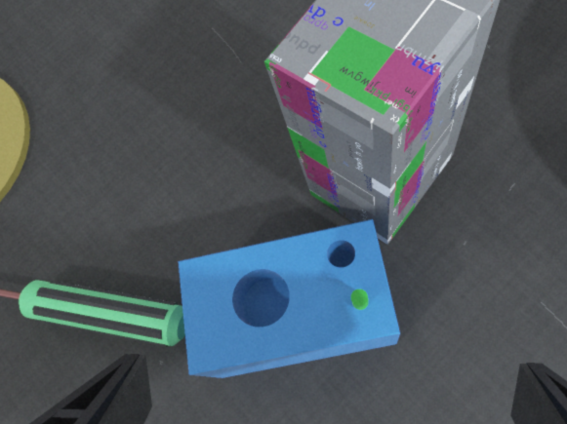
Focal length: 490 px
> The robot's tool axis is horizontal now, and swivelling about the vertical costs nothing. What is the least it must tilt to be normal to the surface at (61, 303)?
81°
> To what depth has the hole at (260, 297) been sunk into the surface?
1.5cm
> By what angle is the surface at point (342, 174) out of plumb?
0°
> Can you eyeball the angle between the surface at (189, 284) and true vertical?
90°
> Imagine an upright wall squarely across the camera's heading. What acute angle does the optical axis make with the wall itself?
23°
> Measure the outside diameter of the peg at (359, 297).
0.5cm
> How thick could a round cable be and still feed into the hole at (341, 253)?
1.0cm
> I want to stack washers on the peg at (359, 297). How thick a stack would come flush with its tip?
0.8cm
